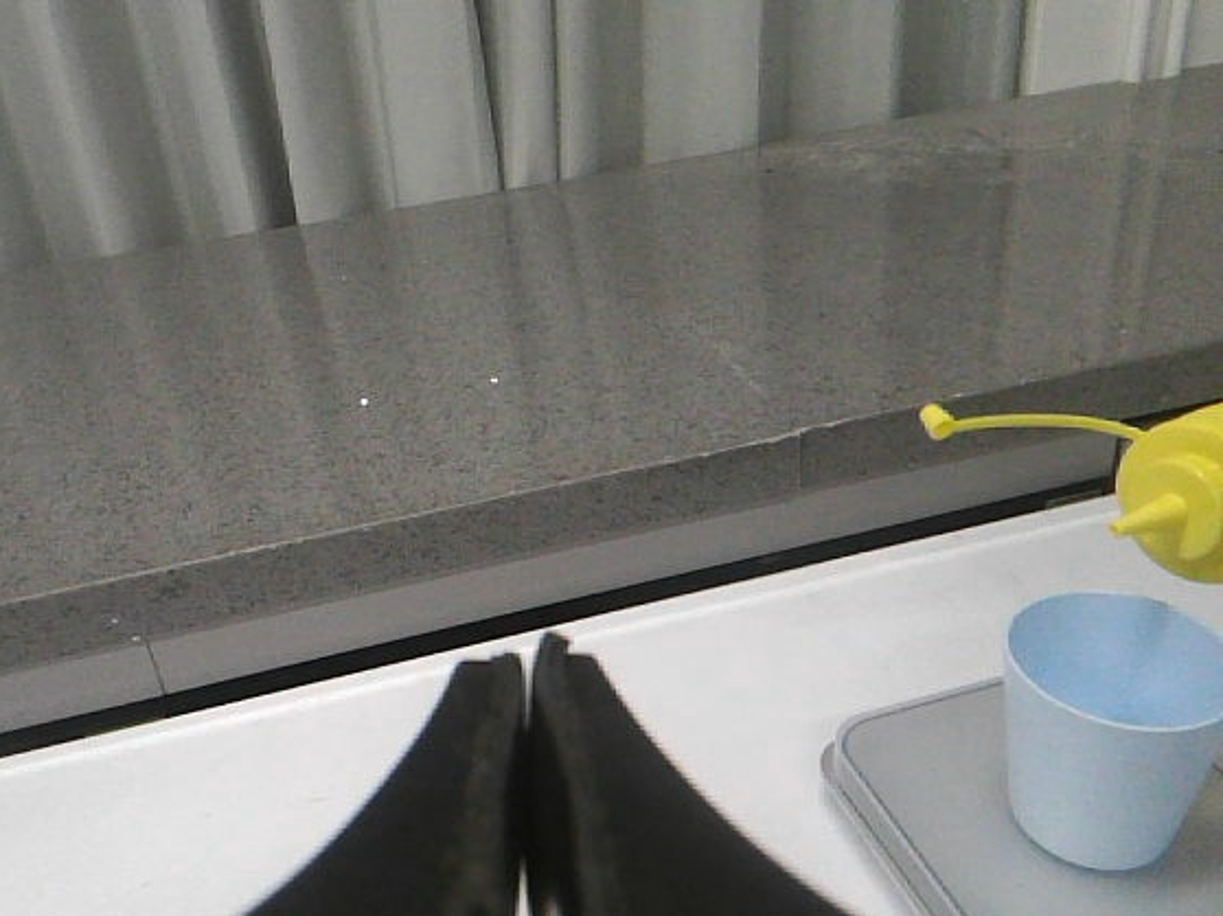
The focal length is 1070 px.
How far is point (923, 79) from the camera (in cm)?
123.1
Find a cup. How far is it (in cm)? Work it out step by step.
Location: (1114, 678)
Opposite edges: (1113, 594), (1113, 868)
Size in the image = 868 - 594 = 274 px
Actual size ~ 10.0 cm
Distance from the camera = focal length * actual size / size in the image = 1070 * 10.0 / 274 = 39.1 cm
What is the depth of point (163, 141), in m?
1.083
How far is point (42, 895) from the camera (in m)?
0.497
